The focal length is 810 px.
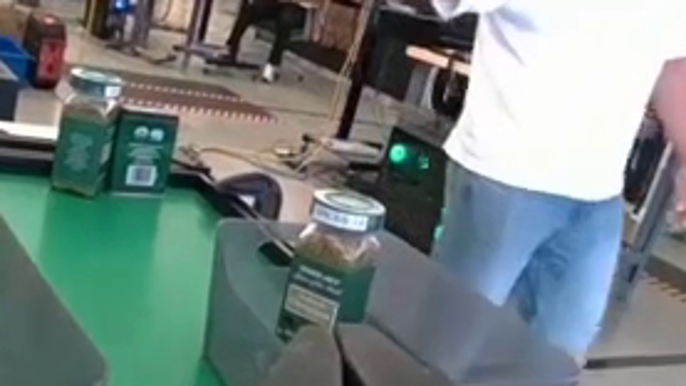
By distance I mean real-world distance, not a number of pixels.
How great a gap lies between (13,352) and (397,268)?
0.911 ft

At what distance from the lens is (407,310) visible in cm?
54.0

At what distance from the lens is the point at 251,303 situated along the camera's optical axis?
1.503ft

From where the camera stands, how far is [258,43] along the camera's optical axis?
4754 mm

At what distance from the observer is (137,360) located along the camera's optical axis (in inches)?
18.95

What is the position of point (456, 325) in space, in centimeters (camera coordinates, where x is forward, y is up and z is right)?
(51.0, -8.3, 7.0)

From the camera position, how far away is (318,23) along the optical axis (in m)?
4.69

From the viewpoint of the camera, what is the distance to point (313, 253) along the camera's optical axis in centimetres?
49.3

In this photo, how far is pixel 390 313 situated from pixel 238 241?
4.59 inches

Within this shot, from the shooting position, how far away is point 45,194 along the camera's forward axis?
27.76 inches

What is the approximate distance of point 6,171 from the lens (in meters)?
0.73

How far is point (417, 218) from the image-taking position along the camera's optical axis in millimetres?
3623

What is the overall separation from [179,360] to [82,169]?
29.1 cm

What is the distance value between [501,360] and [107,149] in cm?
42.7

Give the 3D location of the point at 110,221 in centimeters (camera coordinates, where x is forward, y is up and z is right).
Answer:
(68.3, -2.5, -20.4)

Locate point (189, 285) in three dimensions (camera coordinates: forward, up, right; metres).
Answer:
(0.606, -0.072, -0.119)

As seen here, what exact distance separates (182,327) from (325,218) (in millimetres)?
134
